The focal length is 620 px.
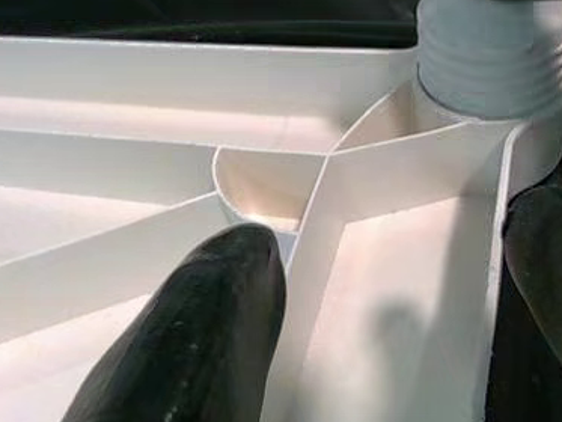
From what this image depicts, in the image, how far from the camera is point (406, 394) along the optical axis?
156mm

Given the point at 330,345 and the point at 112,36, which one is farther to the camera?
the point at 112,36

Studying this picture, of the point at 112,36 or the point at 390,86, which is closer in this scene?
the point at 390,86

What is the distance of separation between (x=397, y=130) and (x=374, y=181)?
0.94 inches

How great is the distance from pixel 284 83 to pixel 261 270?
0.146m

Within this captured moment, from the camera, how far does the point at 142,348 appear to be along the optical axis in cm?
6.8

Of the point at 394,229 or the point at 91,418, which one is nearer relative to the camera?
the point at 91,418

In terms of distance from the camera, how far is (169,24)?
0.988 feet

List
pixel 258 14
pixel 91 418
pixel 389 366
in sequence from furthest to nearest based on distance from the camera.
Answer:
pixel 258 14 → pixel 389 366 → pixel 91 418

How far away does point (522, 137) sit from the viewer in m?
0.171

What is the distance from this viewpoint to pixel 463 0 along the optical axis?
15.1cm

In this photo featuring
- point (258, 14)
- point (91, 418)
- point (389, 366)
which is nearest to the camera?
point (91, 418)

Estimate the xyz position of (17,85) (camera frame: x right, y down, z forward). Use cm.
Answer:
(-11.3, -5.5, 27.4)

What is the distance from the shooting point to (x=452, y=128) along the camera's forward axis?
0.173m

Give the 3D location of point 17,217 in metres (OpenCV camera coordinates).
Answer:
(-0.093, 0.002, 0.229)

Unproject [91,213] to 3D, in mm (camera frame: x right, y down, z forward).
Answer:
(-66, 0, 223)

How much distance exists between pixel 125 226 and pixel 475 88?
0.107 meters

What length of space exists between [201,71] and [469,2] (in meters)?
0.115

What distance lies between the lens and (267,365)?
3.74 inches

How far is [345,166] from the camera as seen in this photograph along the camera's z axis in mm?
182

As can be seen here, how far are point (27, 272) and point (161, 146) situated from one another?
5.3 centimetres

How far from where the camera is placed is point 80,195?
0.231 m
